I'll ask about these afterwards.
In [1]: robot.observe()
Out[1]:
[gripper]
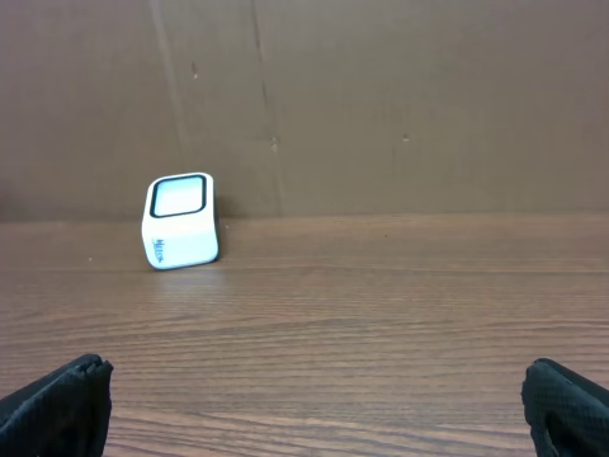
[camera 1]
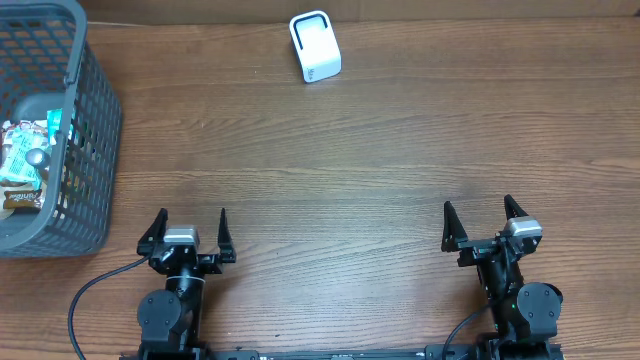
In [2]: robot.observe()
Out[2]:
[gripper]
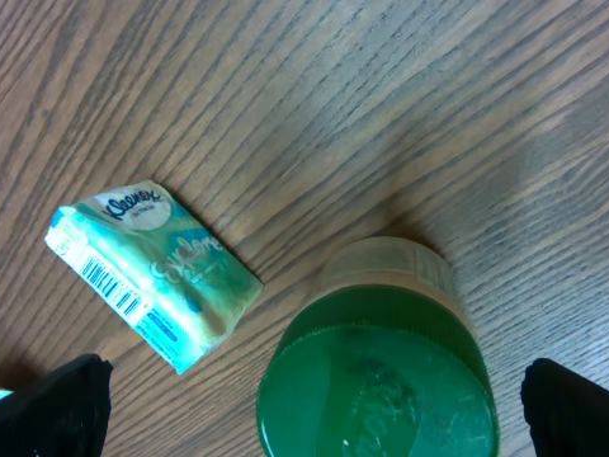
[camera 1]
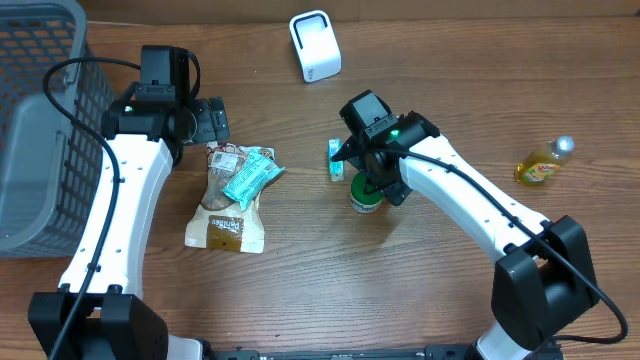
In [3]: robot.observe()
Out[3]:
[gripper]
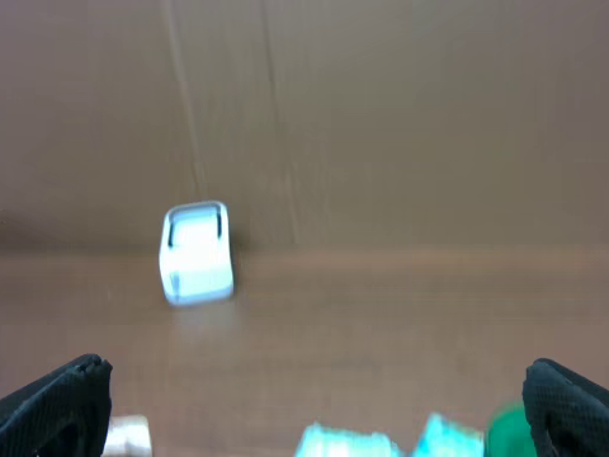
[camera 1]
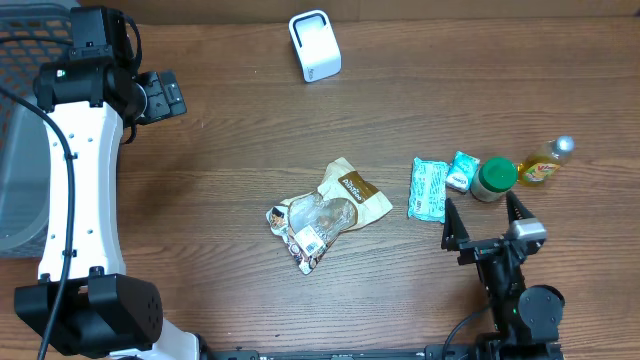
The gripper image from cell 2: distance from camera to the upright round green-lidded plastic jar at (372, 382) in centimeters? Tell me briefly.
It's roughly 10.3 cm from the lens.

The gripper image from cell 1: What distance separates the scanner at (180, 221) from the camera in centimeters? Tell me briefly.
Somewhere near 52.5 cm.

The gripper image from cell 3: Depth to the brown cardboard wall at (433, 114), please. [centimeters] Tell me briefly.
The depth is 54.8 cm.

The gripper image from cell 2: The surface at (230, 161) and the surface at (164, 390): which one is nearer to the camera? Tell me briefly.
The surface at (230, 161) is in front.

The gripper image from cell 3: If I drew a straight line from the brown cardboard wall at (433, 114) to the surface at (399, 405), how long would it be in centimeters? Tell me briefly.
Looks like 38.1 cm.

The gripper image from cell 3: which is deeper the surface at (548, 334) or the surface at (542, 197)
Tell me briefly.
The surface at (542, 197), I'd say.

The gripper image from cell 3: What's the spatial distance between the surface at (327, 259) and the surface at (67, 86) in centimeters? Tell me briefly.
Around 48.5 cm, point to point.

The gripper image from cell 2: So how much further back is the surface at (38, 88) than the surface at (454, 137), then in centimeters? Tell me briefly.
The surface at (38, 88) sits 4.1 cm further back.

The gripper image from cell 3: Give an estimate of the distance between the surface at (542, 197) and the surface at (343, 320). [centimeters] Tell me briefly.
33.8 cm or so.

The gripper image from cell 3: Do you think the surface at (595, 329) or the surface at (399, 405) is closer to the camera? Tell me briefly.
Going with the surface at (399, 405).

